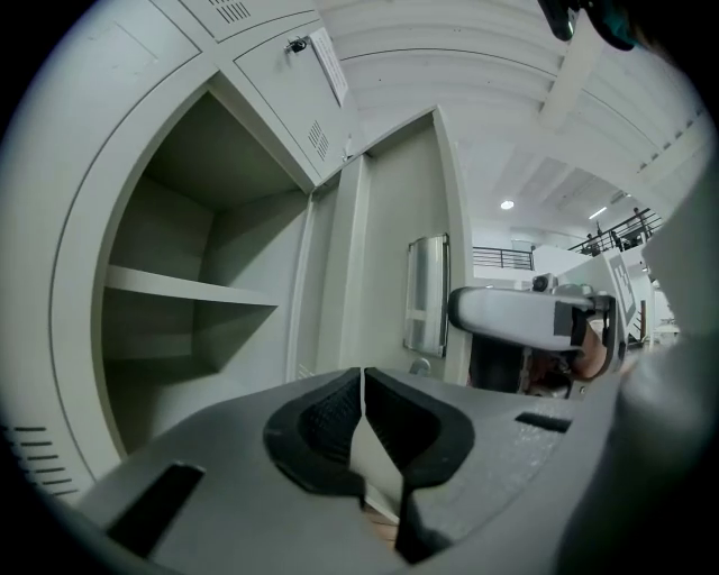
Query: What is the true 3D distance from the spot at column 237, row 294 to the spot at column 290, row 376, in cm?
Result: Around 15.4 cm, point to point.
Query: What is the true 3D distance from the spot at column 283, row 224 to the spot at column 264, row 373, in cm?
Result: Around 30.6 cm, point to point.
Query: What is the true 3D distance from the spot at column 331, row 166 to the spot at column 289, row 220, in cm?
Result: Around 16.0 cm, point to point.
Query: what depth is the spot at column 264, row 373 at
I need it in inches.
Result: It's about 11.3 in away.
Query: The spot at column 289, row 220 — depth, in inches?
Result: It's 12.6 in away.
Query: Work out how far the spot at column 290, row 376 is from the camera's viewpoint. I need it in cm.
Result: Roughly 24.8 cm.
